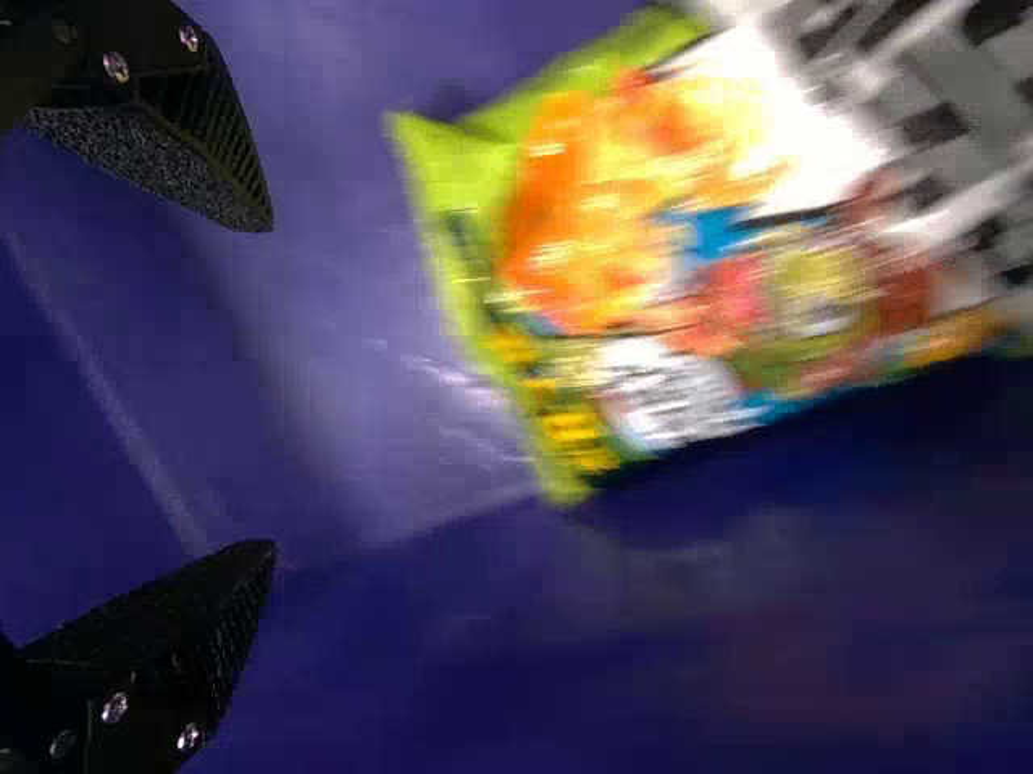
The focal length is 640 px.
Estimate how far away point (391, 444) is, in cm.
31.3
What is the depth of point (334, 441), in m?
0.321
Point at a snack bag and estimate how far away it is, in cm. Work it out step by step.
Location: (672, 258)
Endpoints: (449, 315), (884, 153)
Span in pixels = √((884 − 449)² + (315 − 153)²) = 464 px
Physical span ≈ 15.2 cm
Distance from the camera = focal length × physical span ÷ span in pixels = 640 × 15.2 ÷ 464 = 21.0 cm
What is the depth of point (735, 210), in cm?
19.2
